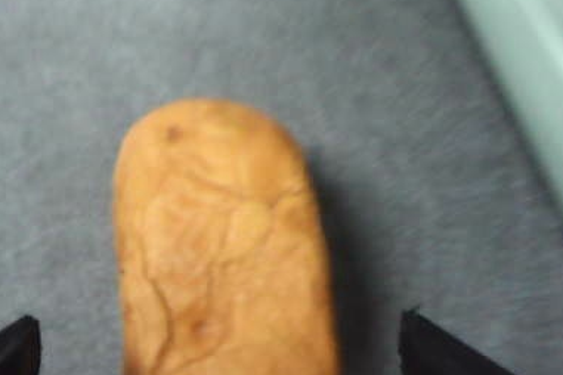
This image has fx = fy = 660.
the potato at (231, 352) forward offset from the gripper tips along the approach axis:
0.6 cm
